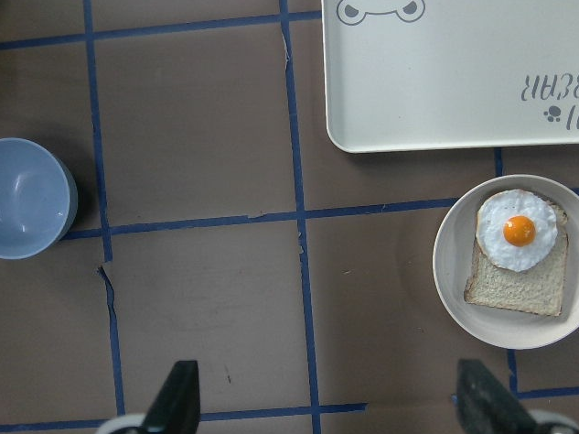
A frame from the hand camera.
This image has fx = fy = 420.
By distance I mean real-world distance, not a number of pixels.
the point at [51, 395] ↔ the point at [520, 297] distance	582 mm
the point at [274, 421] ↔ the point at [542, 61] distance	540 mm
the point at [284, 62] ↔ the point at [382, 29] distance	123 mm
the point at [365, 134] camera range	510 mm
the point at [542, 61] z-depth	500 mm
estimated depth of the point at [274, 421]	520 mm
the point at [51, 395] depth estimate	530 mm
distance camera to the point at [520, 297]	488 mm
